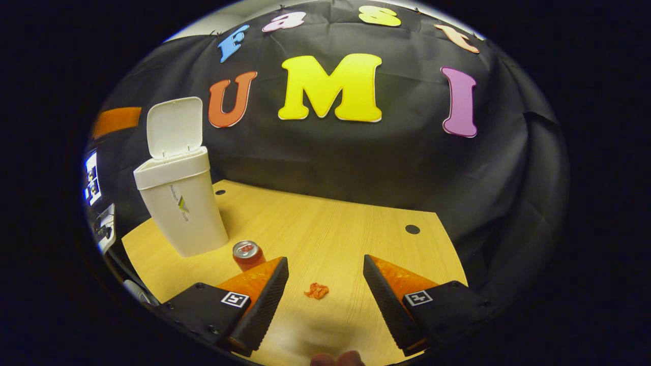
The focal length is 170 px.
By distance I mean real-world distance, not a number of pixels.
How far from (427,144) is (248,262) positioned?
58.5 centimetres

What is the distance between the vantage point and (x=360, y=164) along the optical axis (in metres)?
0.536

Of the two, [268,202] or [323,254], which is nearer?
[323,254]

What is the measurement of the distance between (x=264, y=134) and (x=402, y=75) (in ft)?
1.804

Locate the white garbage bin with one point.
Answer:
[180, 208]

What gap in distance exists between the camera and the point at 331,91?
0.433 meters

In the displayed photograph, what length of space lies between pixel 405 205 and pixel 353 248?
31.5 cm

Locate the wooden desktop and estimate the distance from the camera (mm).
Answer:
[325,229], 484 mm

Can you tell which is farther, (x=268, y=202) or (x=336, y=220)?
(x=268, y=202)

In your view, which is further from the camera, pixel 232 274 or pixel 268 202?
pixel 268 202

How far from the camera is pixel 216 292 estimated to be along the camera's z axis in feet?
0.200

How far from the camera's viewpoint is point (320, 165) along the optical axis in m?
0.576

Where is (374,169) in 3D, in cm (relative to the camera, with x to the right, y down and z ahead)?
(16.1, -7.6, 53.2)

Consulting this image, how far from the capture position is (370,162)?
0.523m

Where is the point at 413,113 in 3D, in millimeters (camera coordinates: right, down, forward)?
(265, -260, 397)

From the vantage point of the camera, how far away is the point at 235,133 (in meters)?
0.587

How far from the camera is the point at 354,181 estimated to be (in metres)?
0.580

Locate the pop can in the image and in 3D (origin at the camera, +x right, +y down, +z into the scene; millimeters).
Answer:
(247, 254), at (-136, 130, 239)

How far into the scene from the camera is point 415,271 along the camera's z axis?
31.0 centimetres

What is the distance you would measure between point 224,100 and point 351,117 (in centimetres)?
58.6
